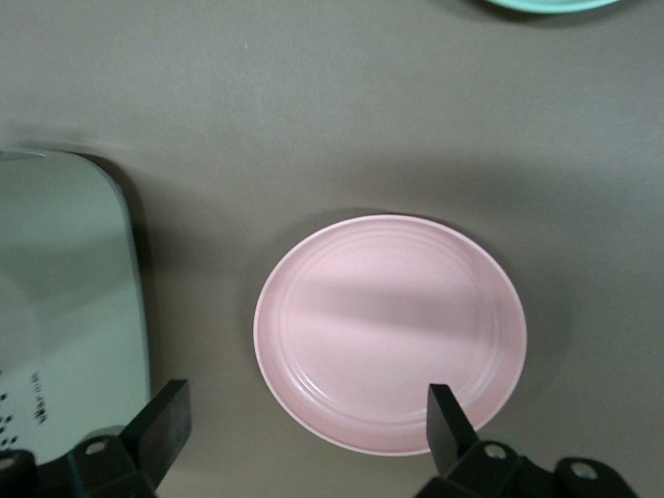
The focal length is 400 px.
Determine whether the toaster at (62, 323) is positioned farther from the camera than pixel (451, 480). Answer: Yes.
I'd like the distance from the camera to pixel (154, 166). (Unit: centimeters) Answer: ~30.1 centimeters.
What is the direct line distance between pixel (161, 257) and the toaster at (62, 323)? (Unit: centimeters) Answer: ~9.8 centimeters.
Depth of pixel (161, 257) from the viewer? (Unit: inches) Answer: ~12.7 inches.
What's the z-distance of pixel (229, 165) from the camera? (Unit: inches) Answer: ~11.6 inches.
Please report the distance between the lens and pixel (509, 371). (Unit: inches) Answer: ~11.7 inches.
